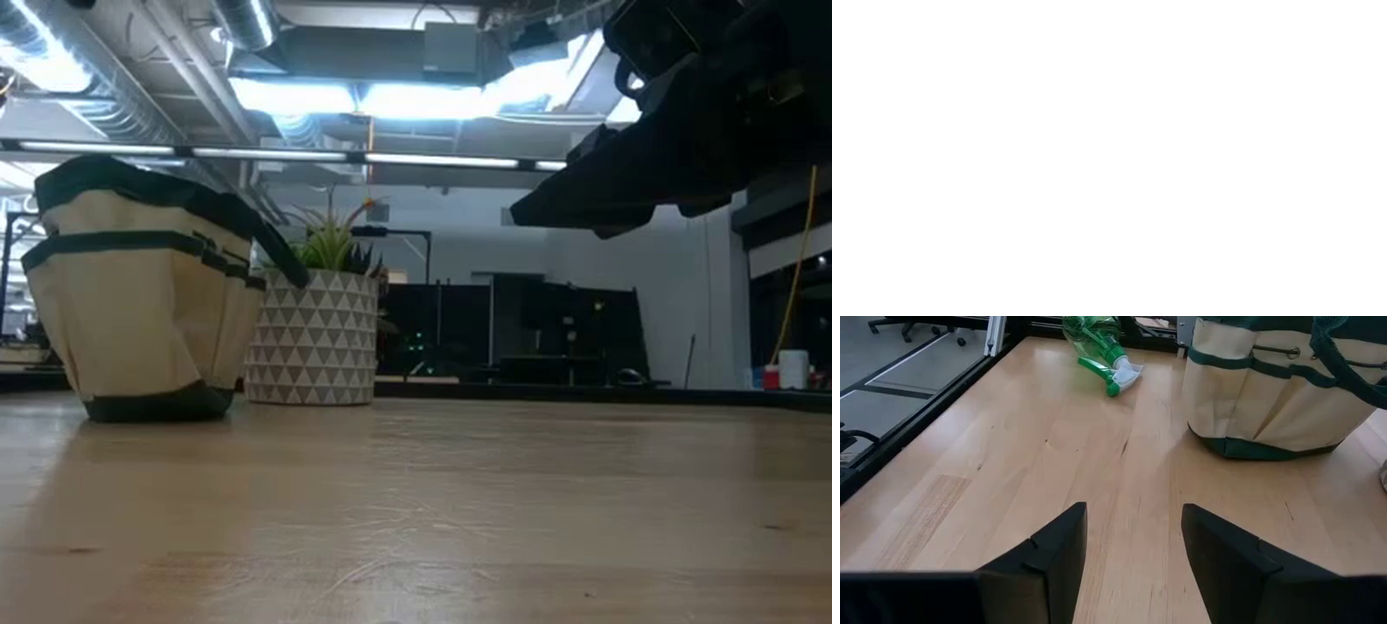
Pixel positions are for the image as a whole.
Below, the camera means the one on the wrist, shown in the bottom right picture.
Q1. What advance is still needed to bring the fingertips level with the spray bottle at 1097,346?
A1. 375 mm

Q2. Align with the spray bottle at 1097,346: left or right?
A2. left

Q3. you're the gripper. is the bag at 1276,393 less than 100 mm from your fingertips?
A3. no

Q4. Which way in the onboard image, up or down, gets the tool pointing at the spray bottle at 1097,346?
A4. up

